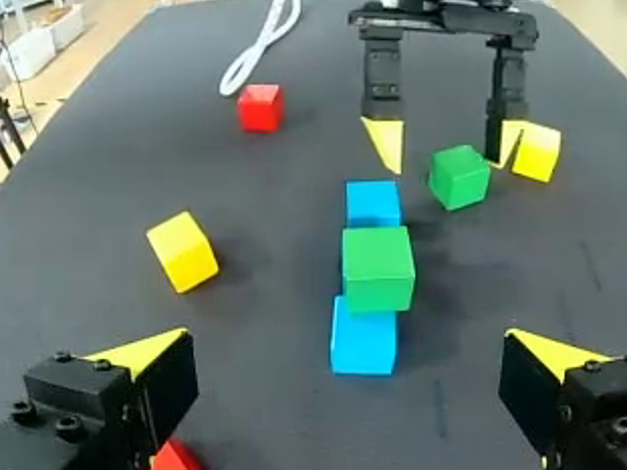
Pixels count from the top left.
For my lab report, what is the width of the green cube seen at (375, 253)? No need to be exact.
approximately 30mm
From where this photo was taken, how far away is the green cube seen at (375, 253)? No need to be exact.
approximately 186mm
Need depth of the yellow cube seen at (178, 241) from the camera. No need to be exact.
approximately 226mm
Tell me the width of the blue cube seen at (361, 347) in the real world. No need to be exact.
approximately 30mm
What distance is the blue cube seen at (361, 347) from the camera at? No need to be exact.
approximately 185mm
